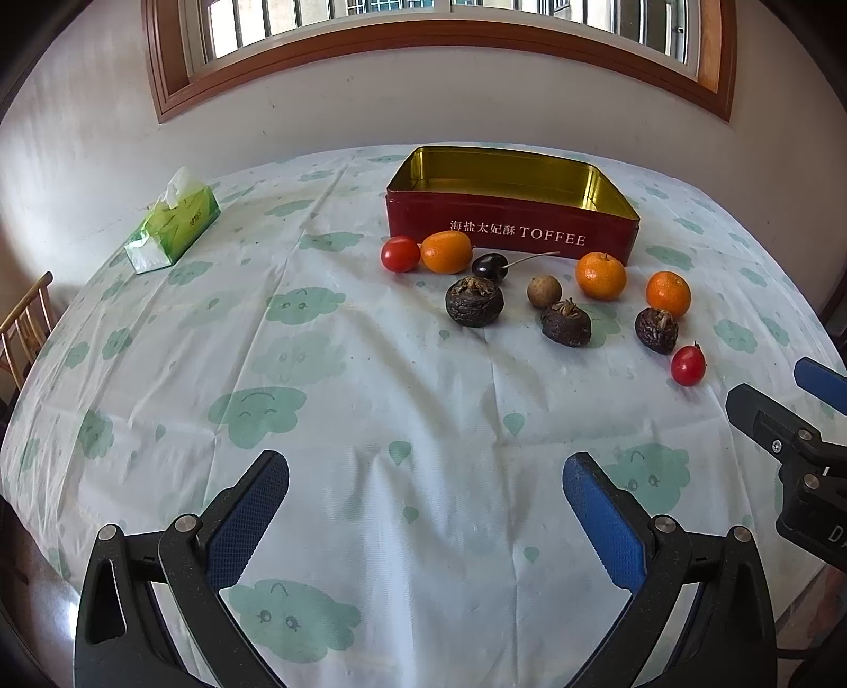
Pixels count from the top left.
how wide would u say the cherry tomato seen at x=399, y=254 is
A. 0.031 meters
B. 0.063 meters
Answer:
A
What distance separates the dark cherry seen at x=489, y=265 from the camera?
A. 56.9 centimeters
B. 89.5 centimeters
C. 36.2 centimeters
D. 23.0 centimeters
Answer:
D
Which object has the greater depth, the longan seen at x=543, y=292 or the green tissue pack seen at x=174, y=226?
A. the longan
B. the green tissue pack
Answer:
B
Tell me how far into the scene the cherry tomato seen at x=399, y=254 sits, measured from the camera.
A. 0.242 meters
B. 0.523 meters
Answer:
A
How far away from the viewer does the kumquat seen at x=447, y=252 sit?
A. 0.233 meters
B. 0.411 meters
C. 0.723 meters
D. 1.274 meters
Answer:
A
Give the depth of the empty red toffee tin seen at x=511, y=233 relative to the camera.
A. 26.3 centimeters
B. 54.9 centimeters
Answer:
A
